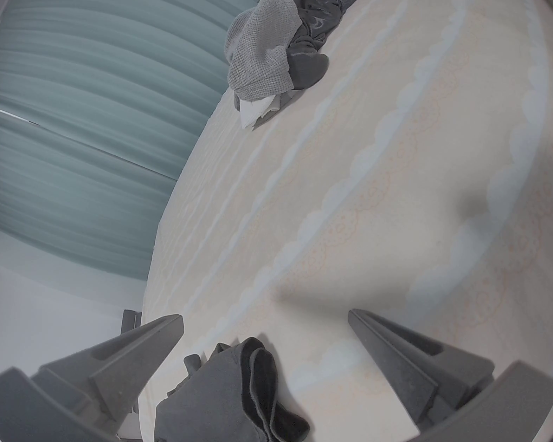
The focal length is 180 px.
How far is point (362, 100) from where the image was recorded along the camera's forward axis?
0.121 metres

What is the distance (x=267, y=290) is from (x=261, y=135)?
0.204 m

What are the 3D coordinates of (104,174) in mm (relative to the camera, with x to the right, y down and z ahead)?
(-1424, -407, 1115)

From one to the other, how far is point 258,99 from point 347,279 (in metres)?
0.226

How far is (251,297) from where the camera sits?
15.0 centimetres

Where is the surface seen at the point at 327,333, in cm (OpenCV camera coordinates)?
(2.9, 6.2, 9.0)

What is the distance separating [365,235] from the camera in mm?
94

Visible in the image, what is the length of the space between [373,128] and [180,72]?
143.0cm

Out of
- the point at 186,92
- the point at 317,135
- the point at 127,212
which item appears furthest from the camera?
the point at 127,212

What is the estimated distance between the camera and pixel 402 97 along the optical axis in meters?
0.095

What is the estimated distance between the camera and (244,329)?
14.2 centimetres

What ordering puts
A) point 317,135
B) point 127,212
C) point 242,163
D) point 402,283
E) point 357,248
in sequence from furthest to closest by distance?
1. point 127,212
2. point 242,163
3. point 317,135
4. point 357,248
5. point 402,283

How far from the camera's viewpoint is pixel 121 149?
1069 mm

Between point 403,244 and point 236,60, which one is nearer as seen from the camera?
point 403,244

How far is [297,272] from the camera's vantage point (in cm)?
12.2

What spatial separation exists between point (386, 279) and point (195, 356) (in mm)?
222

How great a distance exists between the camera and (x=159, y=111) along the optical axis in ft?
3.386

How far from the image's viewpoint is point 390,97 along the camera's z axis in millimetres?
103

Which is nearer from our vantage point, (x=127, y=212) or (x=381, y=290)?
(x=381, y=290)

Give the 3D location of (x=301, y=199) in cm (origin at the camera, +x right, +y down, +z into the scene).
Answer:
(2.0, -1.7, 14.2)

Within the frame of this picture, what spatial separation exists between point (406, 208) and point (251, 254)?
13.1 cm

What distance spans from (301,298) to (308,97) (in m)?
0.203

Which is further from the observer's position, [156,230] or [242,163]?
[156,230]
